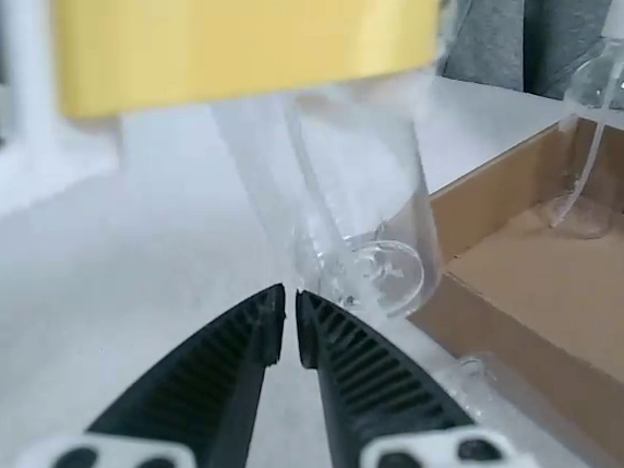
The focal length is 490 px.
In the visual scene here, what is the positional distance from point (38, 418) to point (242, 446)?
0.552ft

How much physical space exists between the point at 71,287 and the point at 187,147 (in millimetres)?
149

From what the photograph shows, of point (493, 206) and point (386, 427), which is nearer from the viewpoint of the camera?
point (386, 427)

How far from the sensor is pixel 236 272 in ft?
0.928

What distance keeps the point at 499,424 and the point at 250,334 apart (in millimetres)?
135

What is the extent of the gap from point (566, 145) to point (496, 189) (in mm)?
48

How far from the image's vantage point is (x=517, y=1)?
383 mm

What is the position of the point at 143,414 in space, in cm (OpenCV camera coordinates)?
(-2.9, 3.1, 8.6)

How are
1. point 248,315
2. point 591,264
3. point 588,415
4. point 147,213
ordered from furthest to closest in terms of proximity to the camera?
point 147,213
point 591,264
point 588,415
point 248,315

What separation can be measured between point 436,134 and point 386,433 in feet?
1.013

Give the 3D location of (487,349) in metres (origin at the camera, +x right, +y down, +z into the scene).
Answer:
(0.073, 0.048, 0.205)

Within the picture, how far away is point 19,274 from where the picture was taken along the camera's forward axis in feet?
0.986

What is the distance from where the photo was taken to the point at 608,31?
0.217 meters

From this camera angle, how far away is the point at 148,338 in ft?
0.830

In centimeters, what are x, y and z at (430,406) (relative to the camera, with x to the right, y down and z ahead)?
(2.1, 3.1, 8.9)

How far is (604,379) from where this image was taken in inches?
6.35

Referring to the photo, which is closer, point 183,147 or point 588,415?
point 588,415

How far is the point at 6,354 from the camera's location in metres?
0.254

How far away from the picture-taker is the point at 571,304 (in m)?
0.232

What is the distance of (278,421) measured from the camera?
0.211m

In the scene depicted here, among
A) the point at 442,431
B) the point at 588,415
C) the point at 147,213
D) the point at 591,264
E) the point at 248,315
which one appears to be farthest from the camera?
the point at 147,213

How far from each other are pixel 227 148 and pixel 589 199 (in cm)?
25.4
